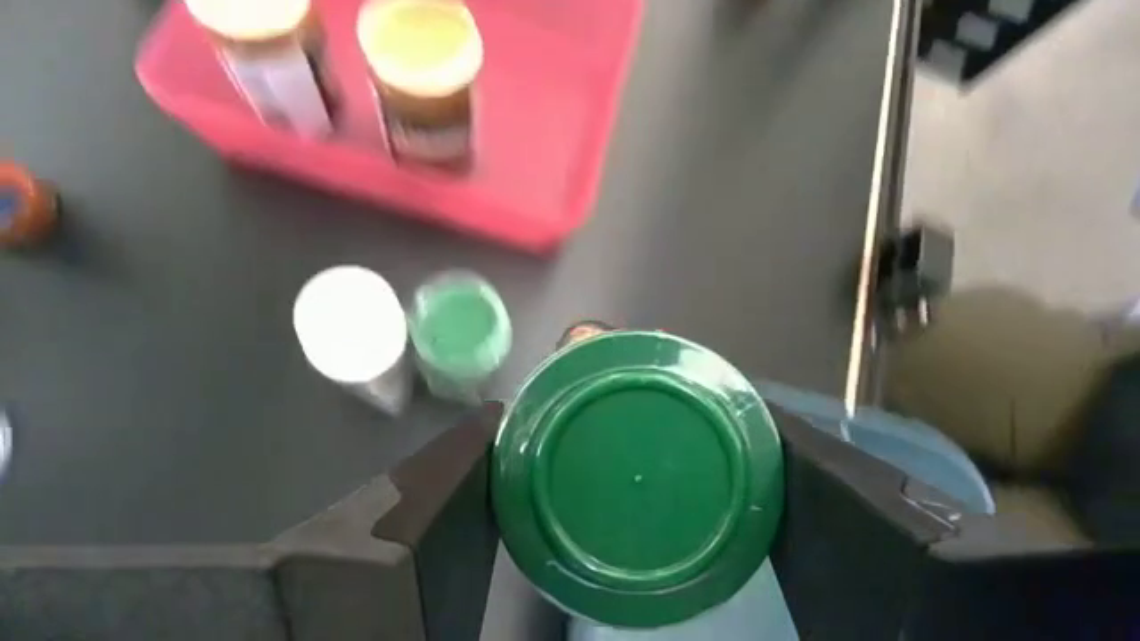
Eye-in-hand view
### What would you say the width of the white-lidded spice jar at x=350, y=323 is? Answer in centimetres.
Around 5.5 centimetres

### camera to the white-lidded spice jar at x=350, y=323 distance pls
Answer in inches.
Around 10.1 inches

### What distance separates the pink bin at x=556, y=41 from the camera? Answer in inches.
Around 17.1 inches

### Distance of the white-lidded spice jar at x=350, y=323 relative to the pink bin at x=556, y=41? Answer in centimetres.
Around 29.0 centimetres

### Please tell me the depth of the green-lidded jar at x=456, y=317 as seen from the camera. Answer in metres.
Around 0.264 metres

